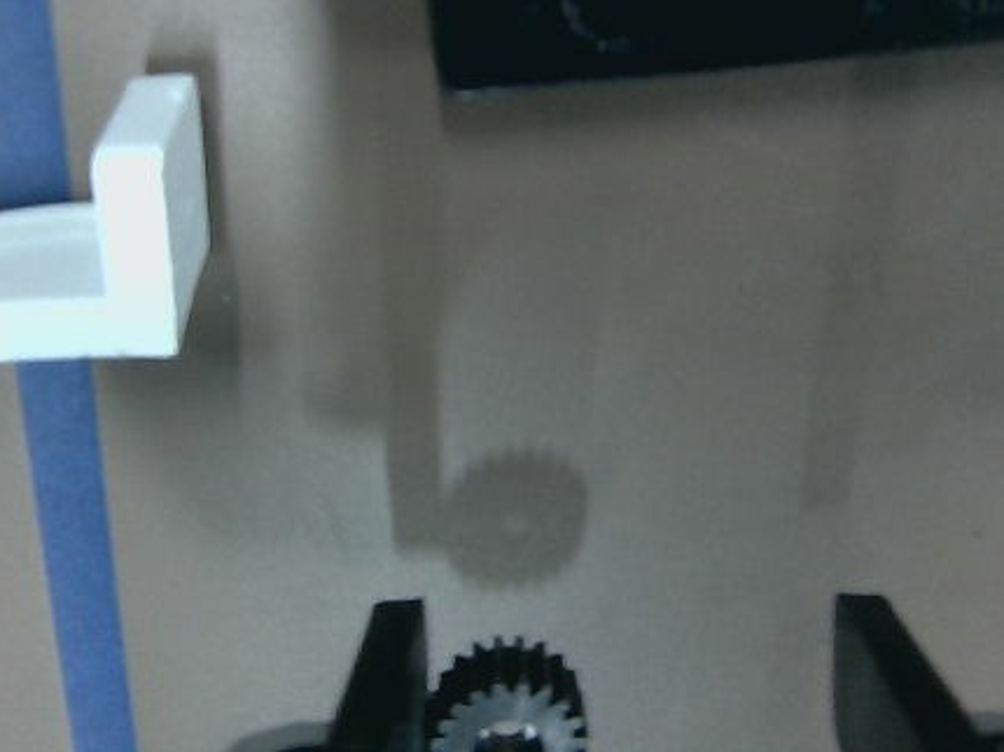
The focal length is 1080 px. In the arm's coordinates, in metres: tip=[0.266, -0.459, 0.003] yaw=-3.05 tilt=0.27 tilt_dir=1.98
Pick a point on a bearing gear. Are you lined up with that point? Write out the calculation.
Bearing gear: pixel (507, 746)
Spot straight below the gripper: (614, 594)
Gap right in the picture: about -0.019 m
Gap up in the picture: about -0.005 m
Picture right, in the arm's axes = (cos(yaw), sin(yaw)) = (cos(-3.05), sin(-3.05)) = (-0.996, -0.091)
Picture up, in the arm's axes = (-sin(yaw), cos(yaw)) = (0.091, -0.996)
Move = gap right * picture right + gap up * picture up = -0.019 * (-0.996, -0.091) + (-0.005) * (0.091, -0.996) = (0.018, 0.007) m
Goal = tip + move = (0.266, -0.459) + (0.018, 0.007) = (0.284, -0.452) m
Length of the move = sqrt(0.018^2 + 0.007^2) = 0.019 m
Lined up (within 0.02 m)? 0.019 < 0.02, so yes
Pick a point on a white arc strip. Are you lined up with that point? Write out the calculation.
White arc strip: pixel (22, 274)
Spot straight below the gripper: (614, 594)
Gap right in the picture: about -0.072 m
Gap up in the picture: about 0.068 m
Picture right, in the arm's axes = (cos(yaw), sin(yaw)) = (cos(-3.05), sin(-3.05)) = (-0.996, -0.091)
Picture up, in the arm's axes = (-sin(yaw), cos(yaw)) = (0.091, -0.996)
Move = gap right * picture right + gap up * picture up = -0.072 * (-0.996, -0.091) + 0.068 * (0.091, -0.996) = (0.078, -0.061) m
Goal = tip + move = (0.266, -0.459) + (0.078, -0.061) = (0.344, -0.520) m
Length of the move = sqrt(0.078^2 + (-0.061)^2) = 0.099 m
Lined up (within 0.02 m)? 0.099 >= 0.02, so no
